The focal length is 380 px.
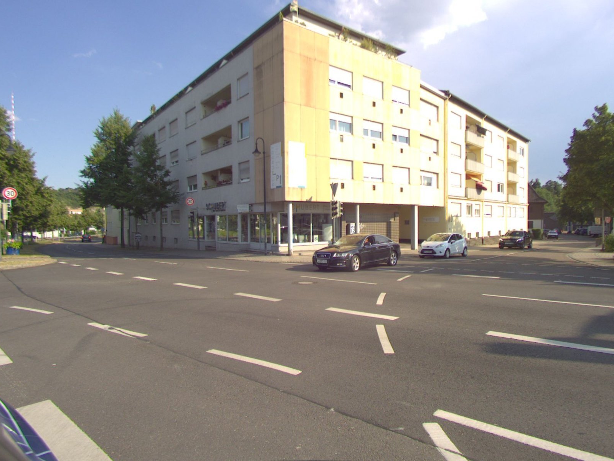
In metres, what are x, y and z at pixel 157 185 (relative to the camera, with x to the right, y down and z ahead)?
(-13.02, -3.78, 33.70)

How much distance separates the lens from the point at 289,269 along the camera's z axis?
52.3ft

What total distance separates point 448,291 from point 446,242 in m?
12.9

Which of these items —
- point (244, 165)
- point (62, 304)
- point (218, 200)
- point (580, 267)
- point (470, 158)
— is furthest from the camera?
point (470, 158)

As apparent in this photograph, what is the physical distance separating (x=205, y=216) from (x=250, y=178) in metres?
8.01

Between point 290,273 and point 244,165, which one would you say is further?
point 244,165

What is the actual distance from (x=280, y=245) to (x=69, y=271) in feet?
36.2

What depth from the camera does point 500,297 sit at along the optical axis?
8.38m

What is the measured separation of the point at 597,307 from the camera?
23.7ft

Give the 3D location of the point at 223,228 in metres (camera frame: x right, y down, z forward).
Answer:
(-6.42, -0.20, 29.70)

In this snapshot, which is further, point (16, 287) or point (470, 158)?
point (470, 158)

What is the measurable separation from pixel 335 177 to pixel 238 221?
7.45 meters

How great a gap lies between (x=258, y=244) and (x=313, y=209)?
429cm

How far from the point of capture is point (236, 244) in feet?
87.4

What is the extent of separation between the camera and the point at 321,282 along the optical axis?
11.4 m

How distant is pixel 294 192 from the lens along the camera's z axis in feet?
71.3

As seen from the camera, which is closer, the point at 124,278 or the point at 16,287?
the point at 16,287

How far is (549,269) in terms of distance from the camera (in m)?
14.1

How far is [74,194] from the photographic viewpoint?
4273 centimetres

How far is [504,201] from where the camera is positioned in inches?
1758

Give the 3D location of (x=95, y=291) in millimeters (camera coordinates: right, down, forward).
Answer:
(-5661, 1571, 10410)

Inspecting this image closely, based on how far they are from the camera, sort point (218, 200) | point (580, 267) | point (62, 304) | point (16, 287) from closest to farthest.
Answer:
point (62, 304) < point (16, 287) < point (580, 267) < point (218, 200)

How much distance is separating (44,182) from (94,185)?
7321 millimetres
